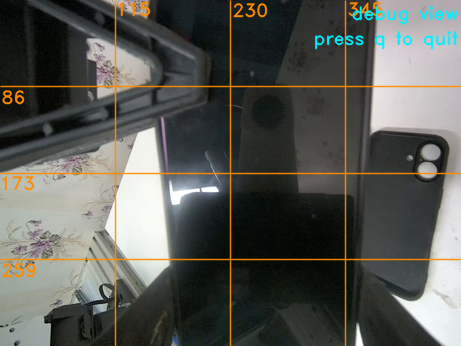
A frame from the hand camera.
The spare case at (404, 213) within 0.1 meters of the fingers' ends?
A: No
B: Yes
A
